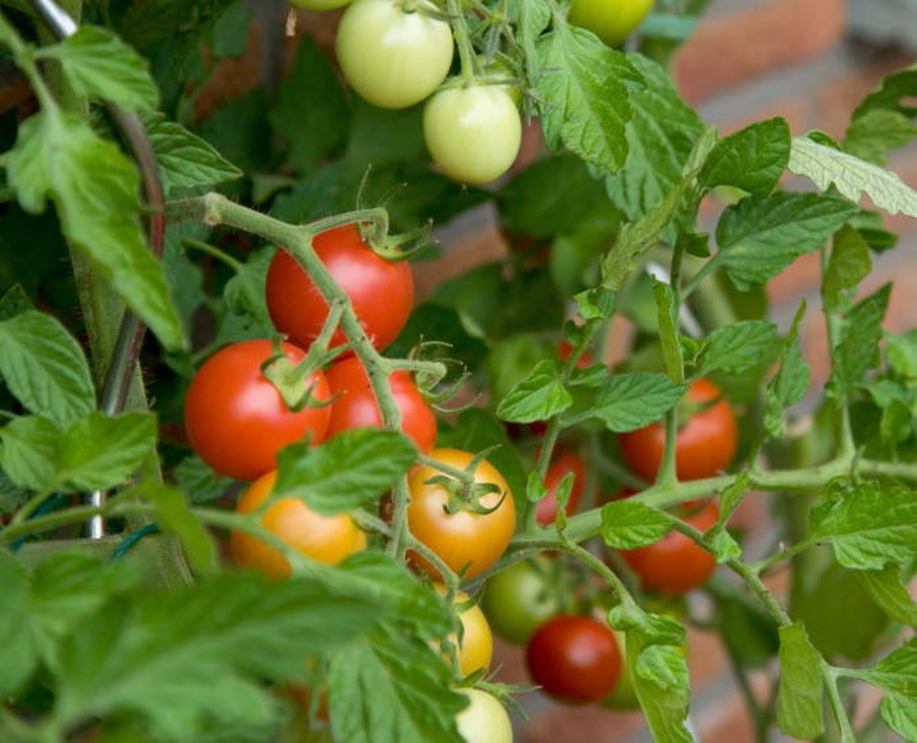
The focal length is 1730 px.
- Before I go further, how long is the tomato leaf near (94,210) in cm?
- around 6.2 centimeters
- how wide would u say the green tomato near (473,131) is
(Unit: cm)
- About 2.9 centimeters, judging by the image.
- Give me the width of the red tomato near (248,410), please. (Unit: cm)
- Best guess: 4.1 centimeters.
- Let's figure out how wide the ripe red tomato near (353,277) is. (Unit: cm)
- Maybe 4.3 centimeters.
